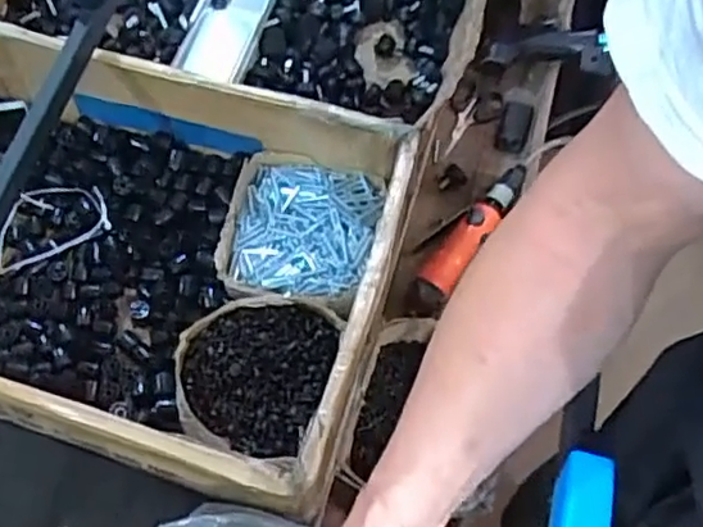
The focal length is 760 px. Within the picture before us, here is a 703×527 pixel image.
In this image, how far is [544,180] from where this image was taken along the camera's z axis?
446 millimetres

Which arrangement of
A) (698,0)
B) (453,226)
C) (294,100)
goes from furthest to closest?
(453,226) > (294,100) > (698,0)

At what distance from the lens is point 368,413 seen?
29.39 inches

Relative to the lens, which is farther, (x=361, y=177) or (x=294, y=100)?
(x=361, y=177)

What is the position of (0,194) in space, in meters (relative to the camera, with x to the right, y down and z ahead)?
(-0.388, -0.076, 0.805)

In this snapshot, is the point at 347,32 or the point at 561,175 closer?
the point at 561,175

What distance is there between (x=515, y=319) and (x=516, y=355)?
0.021 meters

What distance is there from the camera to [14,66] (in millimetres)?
782

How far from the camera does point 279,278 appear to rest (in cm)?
73.9

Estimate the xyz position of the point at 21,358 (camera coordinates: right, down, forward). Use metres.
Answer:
(-0.331, 0.096, 0.741)

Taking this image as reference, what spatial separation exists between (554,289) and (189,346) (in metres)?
0.378

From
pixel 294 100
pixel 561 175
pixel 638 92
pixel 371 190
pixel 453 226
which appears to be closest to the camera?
pixel 638 92

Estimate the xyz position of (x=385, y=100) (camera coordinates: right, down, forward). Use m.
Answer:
(0.039, -0.192, 0.898)

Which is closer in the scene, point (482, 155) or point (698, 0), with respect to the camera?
point (698, 0)

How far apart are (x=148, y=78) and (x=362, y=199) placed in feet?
0.808

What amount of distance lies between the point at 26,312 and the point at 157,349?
14.7cm

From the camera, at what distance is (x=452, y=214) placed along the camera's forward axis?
887 mm

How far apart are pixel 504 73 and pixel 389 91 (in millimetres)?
168

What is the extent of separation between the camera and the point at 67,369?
2.428 feet

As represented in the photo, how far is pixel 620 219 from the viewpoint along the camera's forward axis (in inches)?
16.15

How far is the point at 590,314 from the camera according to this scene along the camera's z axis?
0.446 m

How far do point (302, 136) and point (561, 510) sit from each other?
414 millimetres

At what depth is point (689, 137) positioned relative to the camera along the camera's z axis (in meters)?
0.346
